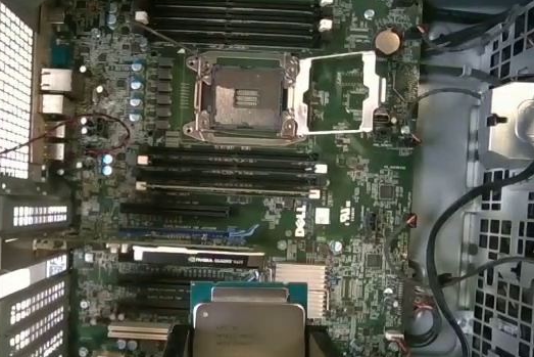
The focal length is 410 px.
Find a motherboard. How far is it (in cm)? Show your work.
Position in the image: (249, 155)
Opposite edges: (67, 175), (411, 175)
Size in the image = 411 - 67 = 344 px
Physical size: about 29.0 cm
Distance = focal length * physical size / size in the image = 410 * 29.0 / 344 = 34.6 cm
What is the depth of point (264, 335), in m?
0.156
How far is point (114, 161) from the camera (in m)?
0.339
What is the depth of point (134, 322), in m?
0.338
